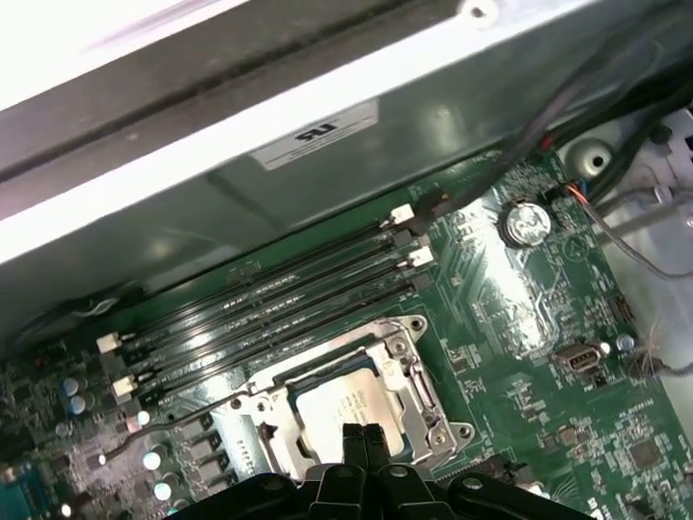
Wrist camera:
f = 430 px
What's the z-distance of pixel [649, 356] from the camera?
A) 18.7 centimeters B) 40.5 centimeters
A

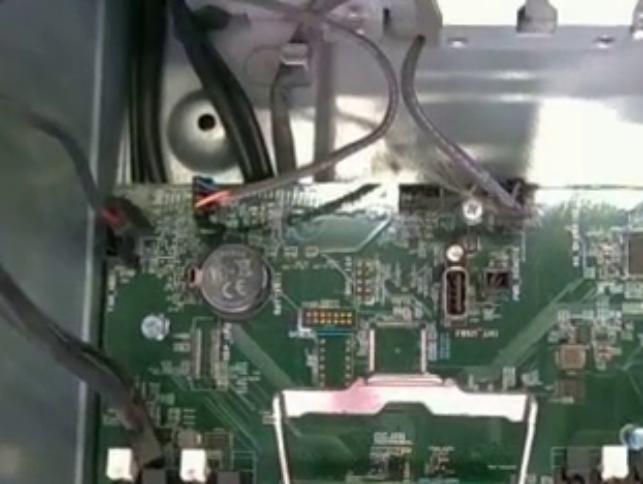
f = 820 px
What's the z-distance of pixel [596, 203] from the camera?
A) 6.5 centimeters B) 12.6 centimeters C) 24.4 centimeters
C

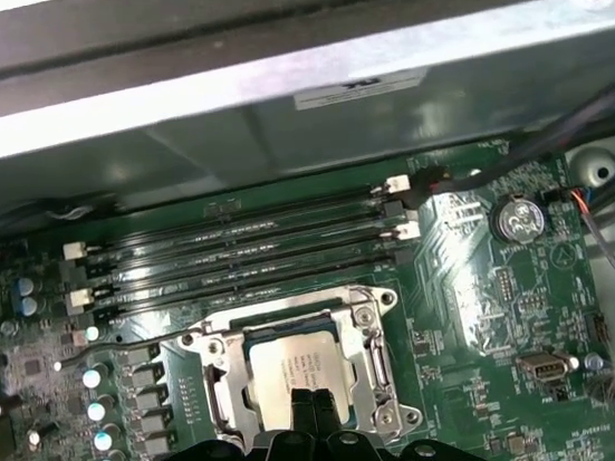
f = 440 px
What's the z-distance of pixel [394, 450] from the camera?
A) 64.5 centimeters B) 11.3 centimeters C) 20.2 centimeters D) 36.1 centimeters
C

